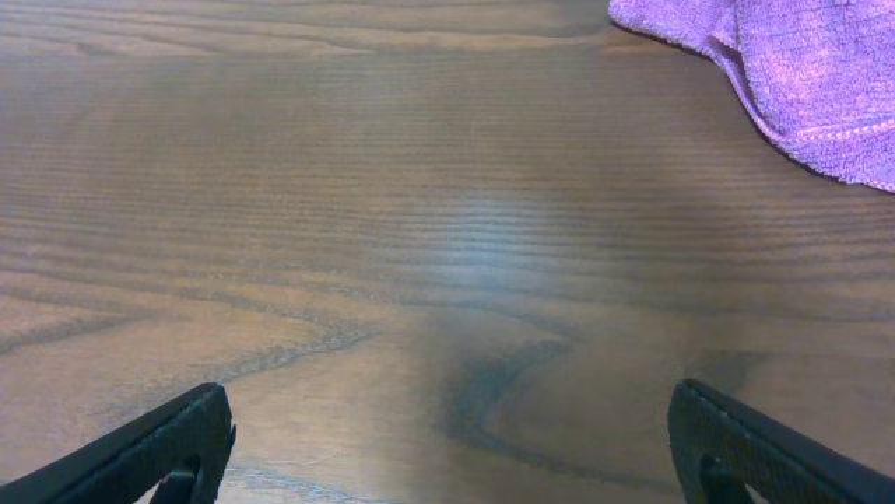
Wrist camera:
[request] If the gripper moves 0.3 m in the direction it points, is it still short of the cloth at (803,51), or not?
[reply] no
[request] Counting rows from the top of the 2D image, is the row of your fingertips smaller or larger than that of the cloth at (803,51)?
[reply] The row number is larger for the fingertips.
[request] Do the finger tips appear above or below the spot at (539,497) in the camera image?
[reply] In the camera image, the finger tips are above the spot at (539,497).
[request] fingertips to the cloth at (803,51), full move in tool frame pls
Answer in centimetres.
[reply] The gripper should go 16.1 cm right, 6.9 cm up and 15.0 cm forward.
